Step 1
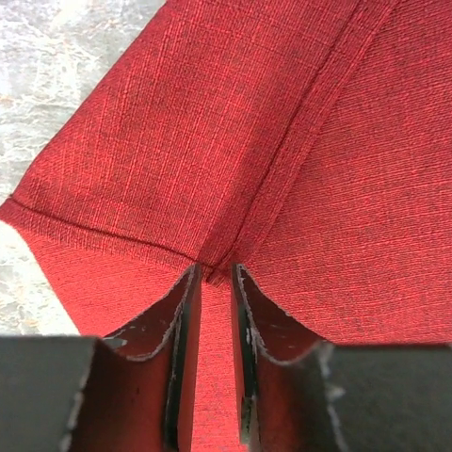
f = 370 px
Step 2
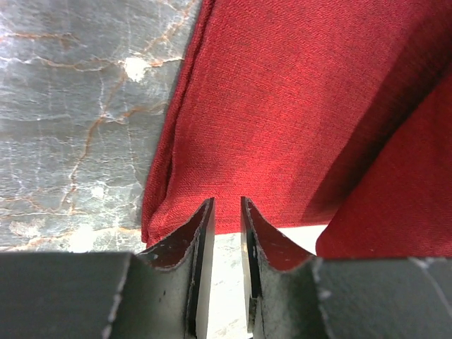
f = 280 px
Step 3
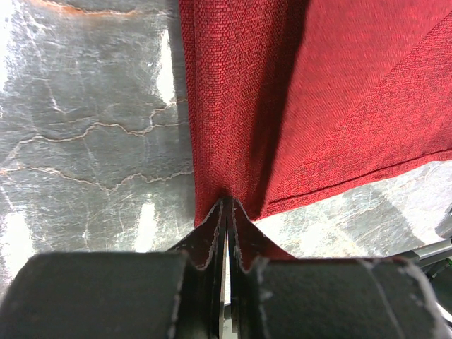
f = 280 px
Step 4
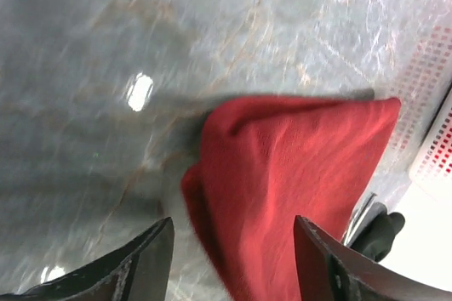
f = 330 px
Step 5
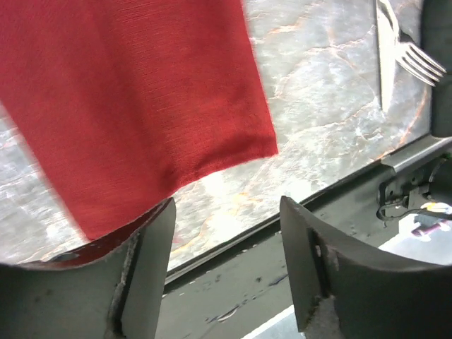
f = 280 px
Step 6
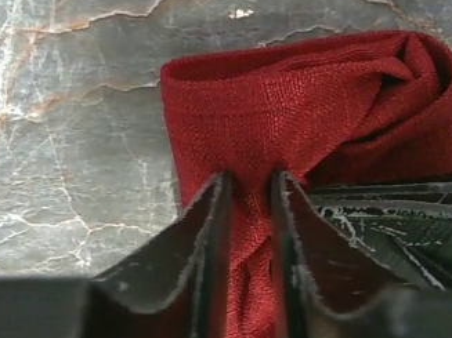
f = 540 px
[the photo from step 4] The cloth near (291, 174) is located 7 cm from the end effector's fingertips.
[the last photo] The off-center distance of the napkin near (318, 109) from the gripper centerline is 2 cm right.
